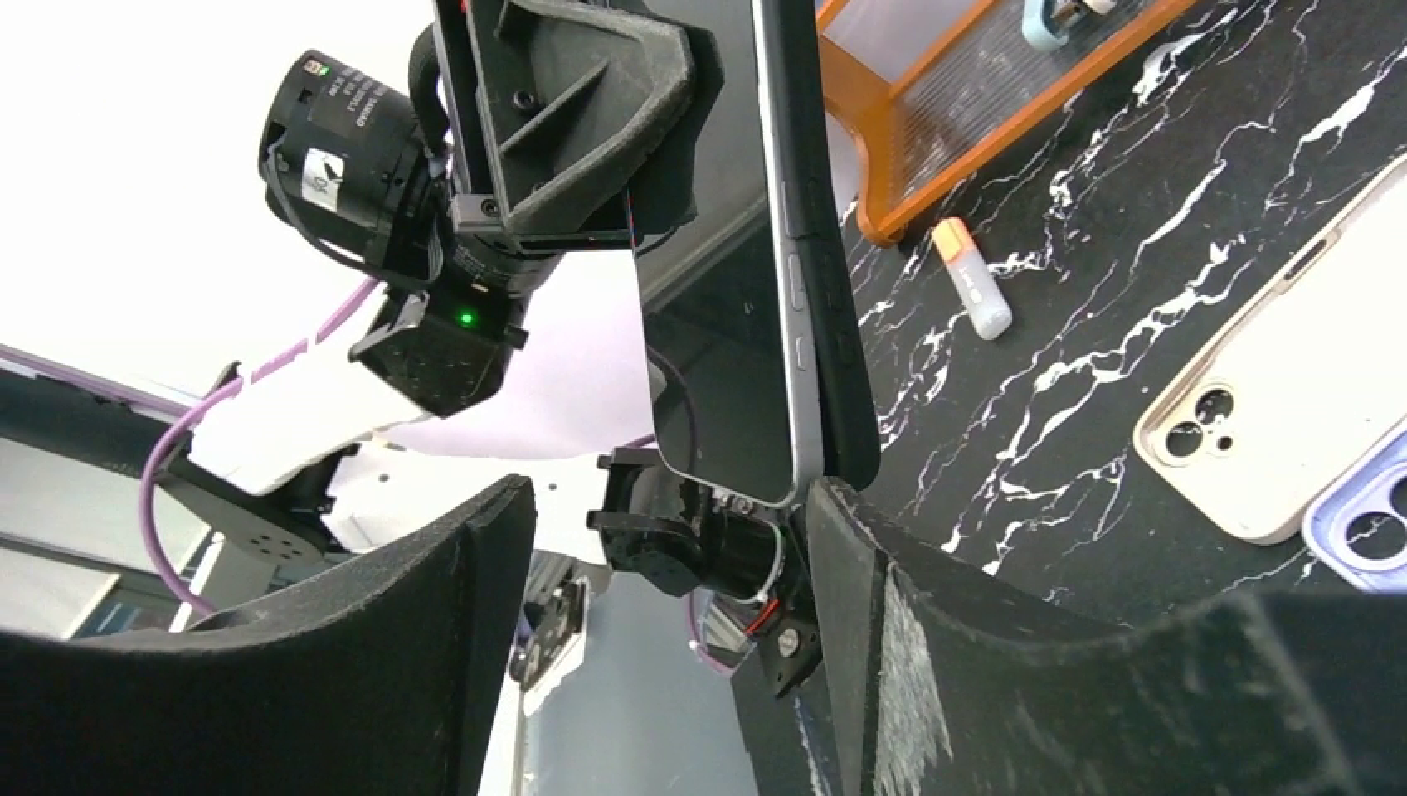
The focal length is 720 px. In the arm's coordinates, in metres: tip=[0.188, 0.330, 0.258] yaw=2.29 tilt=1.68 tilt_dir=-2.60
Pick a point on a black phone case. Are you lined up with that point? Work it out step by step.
Black phone case: at (788, 45)
Going straight down, the gripper lands at: (1307, 762)
Error right in the picture ≈ 0.078 m, after correcting for the viewing angle (in raw pixels, the point is left of the landing spot)
Error up in the picture ≈ 0.042 m
Picture right, in the arm's axes = (cos(yaw), sin(yaw)) = (cos(2.29), sin(2.29)) = (-0.659, 0.752)
Picture up, in the arm's axes = (-sin(yaw), cos(yaw)) = (-0.752, -0.659)
Move = error right × picture right + error up × picture up = 0.078 × (-0.659, 0.752) + 0.042 × (-0.752, -0.659) = (-0.083, 0.031) m
New position = tip + move = (0.188, 0.330) + (-0.083, 0.031) = (0.105, 0.361) m
Distance to move = √((-0.083)² + 0.031²) = 0.089 m
Lined up (within 0.02 m)? 0.089 ≥ 0.02, so no
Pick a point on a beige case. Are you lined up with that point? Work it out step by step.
Beige case: at (1301, 357)
Going straight down, the gripper lands at: (1307, 762)
Error right in the picture ≈ 0.086 m
Error up in the picture ≈ 0.120 m
Picture right, in the arm's axes = (cos(yaw), sin(yaw)) = (cos(2.29), sin(2.29)) = (-0.659, 0.752)
Picture up, in the arm's axes = (-sin(yaw), cos(yaw)) = (-0.752, -0.659)
Move = error right × picture right + error up × picture up = 0.086 × (-0.659, 0.752) + 0.120 × (-0.752, -0.659) = (-0.147, -0.014) m
New position = tip + move = (0.188, 0.330) + (-0.147, -0.014) = (0.041, 0.316) m
Distance to move = √((-0.147)² + (-0.014)²) = 0.148 m
Lined up (within 0.02 m)? 0.148 ≥ 0.02, so no
